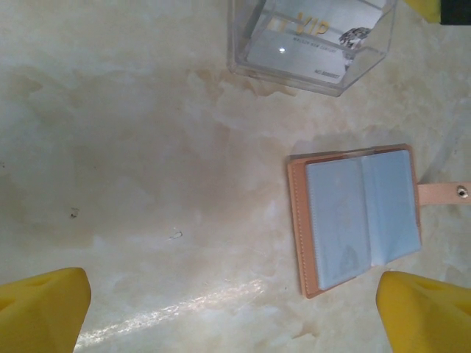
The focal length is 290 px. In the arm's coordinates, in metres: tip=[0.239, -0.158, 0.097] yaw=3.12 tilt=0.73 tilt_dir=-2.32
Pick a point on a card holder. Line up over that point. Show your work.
Card holder: at (360, 217)
Going straight down, the gripper lands at: (157, 246)
Gap right in the picture ≈ 0.166 m
Gap up in the picture ≈ 0.012 m
Picture right, in the arm's axes = (cos(yaw), sin(yaw)) = (cos(3.12), sin(3.12)) = (-1.000, 0.022)
Picture up, in the arm's axes = (-sin(yaw), cos(yaw)) = (-0.022, -1.000)
Move = gap right × picture right + gap up × picture up = 0.166 × (-1.000, 0.022) + 0.012 × (-0.022, -1.000) = (-0.166, -0.008) m
New position = tip + move = (0.239, -0.158) + (-0.166, -0.008) = (0.073, -0.166) m
Length of the move = √((-0.166)² + (-0.008)²) = 0.166 m
Lined up already (within 0.02 m)? 0.166 ≥ 0.02, so no
